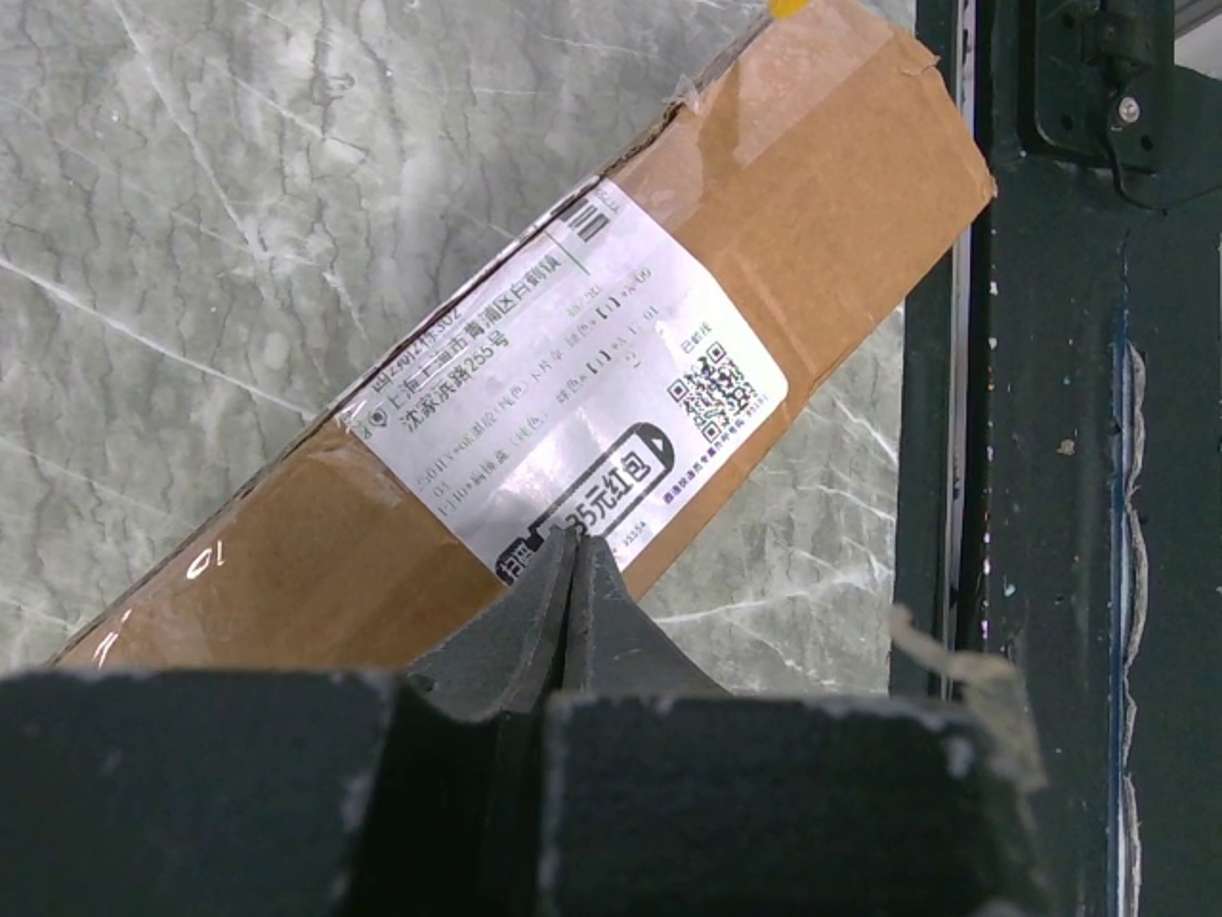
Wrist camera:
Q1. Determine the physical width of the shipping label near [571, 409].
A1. approx. 7.6 cm

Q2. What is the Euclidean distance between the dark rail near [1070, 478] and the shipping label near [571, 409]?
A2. approx. 22.7 cm

